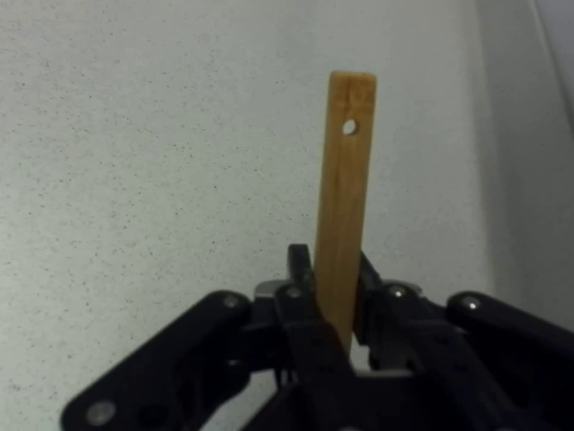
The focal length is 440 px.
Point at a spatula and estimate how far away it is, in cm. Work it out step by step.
Position in the image: (345, 179)
Edge pixels: (318, 209), (364, 213)
Span in the image = sqrt((364 - 318)**2 + (213 - 209)**2) = 46 px
Physical span ~ 1.4 cm
Depth = focal length * physical span / span in the image = 440 * 1.4 / 46 = 13.4 cm
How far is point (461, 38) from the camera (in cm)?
72.6
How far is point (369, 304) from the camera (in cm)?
13.0
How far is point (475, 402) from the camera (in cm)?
7.7
